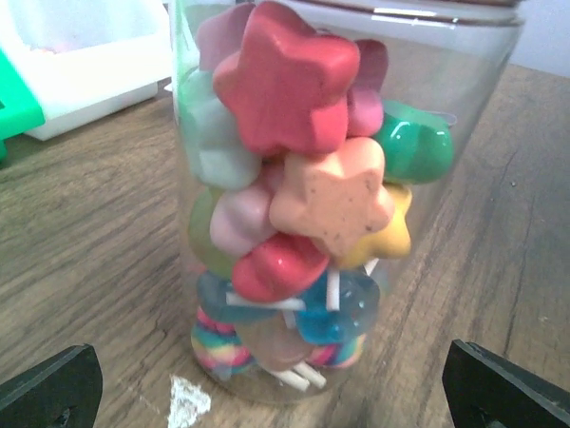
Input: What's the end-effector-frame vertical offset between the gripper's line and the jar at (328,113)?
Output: A correction of 6.4 cm up.
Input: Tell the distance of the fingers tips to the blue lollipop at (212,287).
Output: The fingertips are 2.6 cm from the blue lollipop at (212,287).
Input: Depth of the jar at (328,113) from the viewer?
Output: It's 5.6 cm away.
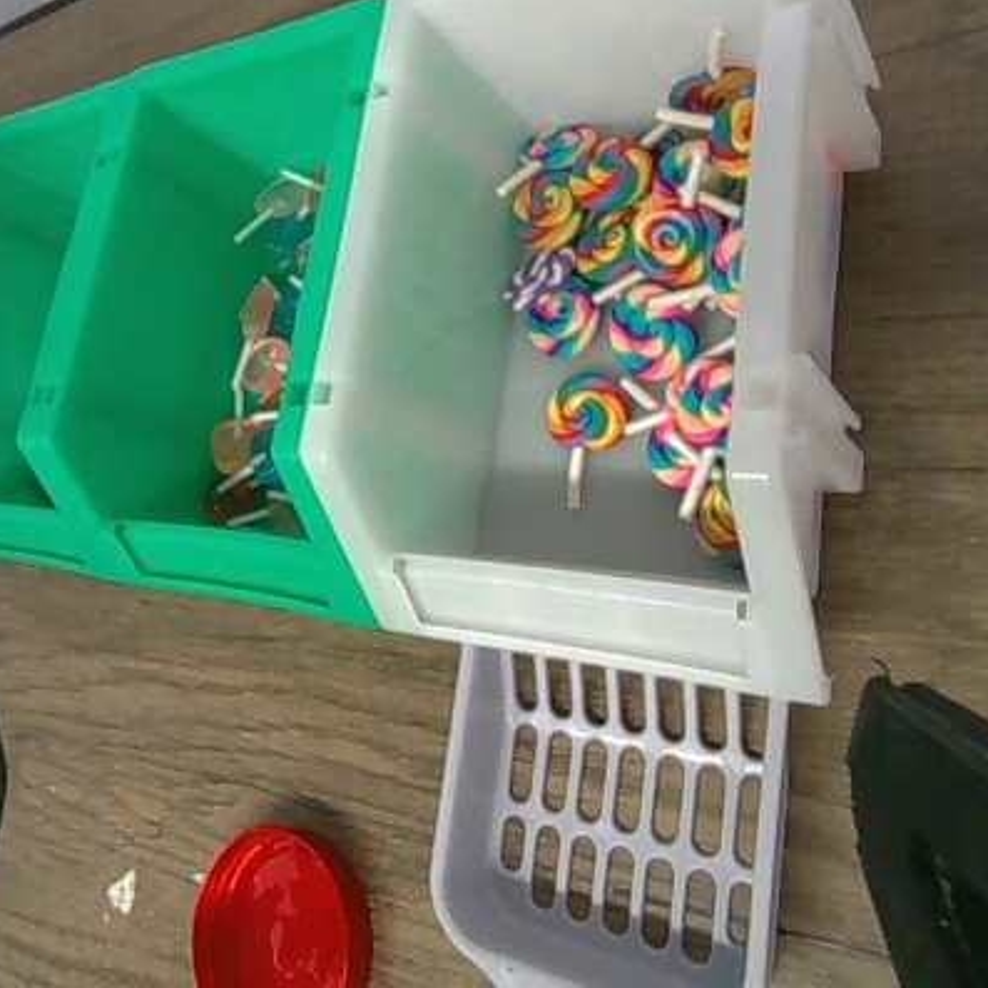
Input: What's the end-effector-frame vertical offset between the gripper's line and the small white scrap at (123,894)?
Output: A correction of 24.4 cm down.
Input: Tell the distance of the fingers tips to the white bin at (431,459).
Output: The fingertips are 18.7 cm from the white bin at (431,459).
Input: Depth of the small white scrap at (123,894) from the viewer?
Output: It's 35.2 cm away.
